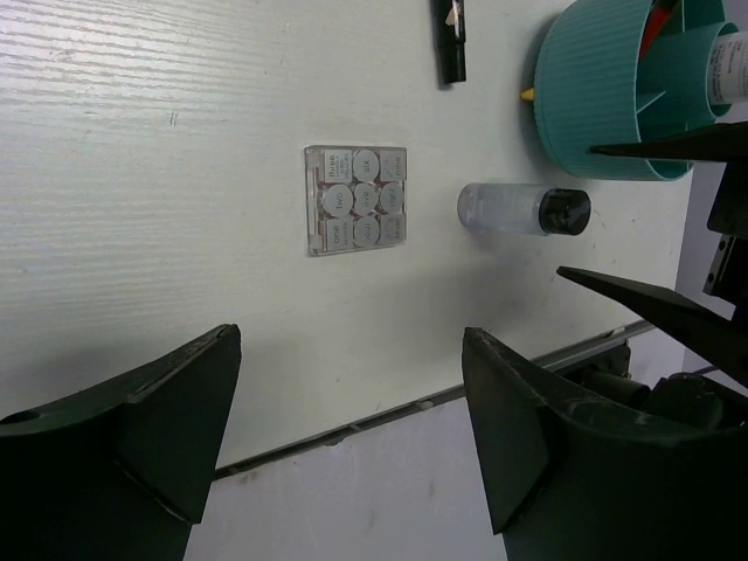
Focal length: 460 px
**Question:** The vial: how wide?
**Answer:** 34 millimetres

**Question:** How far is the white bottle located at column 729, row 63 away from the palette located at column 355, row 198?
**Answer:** 256 millimetres

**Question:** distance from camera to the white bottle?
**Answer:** 293 millimetres

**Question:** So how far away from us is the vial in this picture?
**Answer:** 312 millimetres

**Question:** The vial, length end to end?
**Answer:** 95 millimetres

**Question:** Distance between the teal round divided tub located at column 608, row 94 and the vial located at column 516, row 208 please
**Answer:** 101 millimetres

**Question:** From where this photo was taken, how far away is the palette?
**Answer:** 288 millimetres

